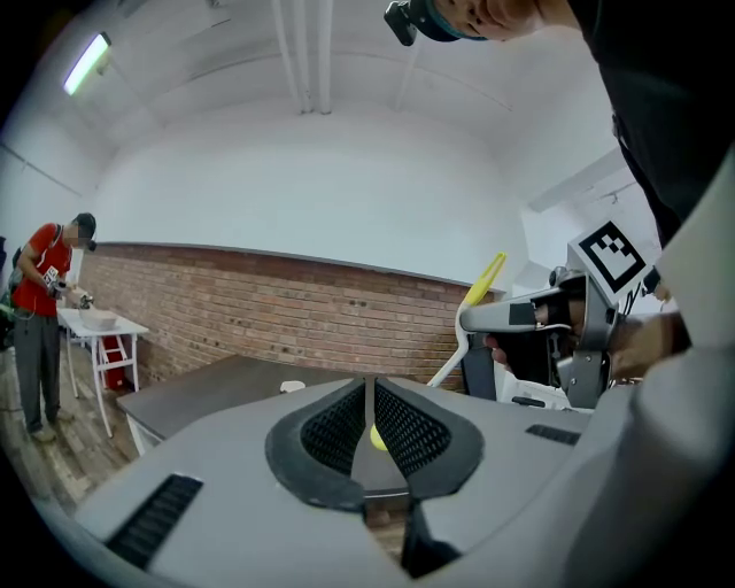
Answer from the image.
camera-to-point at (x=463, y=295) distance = 122 cm
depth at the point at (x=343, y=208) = 101 cm
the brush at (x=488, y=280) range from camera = 18 cm
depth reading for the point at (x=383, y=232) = 103 cm
